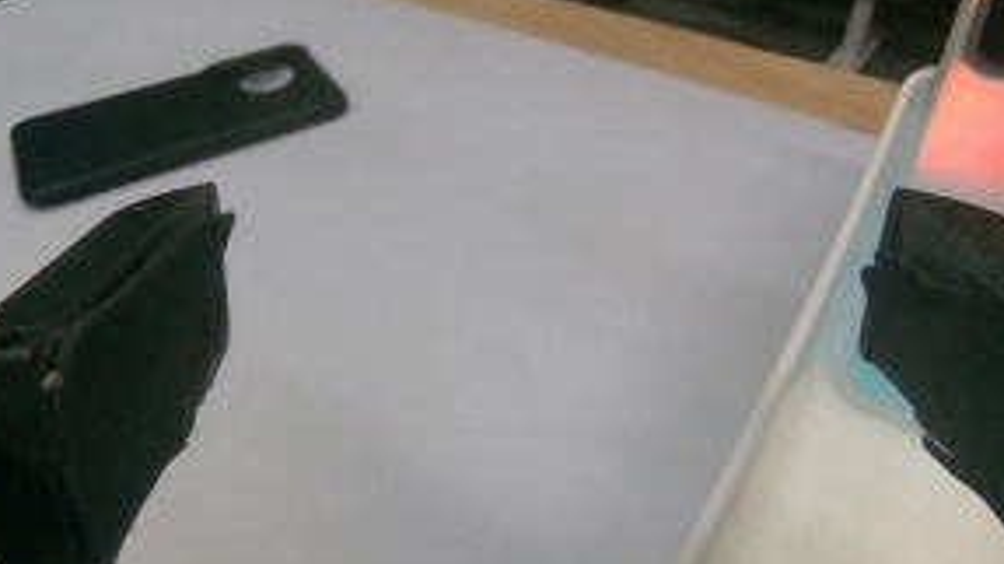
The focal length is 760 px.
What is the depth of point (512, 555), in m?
0.219
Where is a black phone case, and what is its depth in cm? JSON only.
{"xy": [110, 141], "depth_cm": 37.8}
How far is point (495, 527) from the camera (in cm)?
22.6
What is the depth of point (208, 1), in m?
0.534
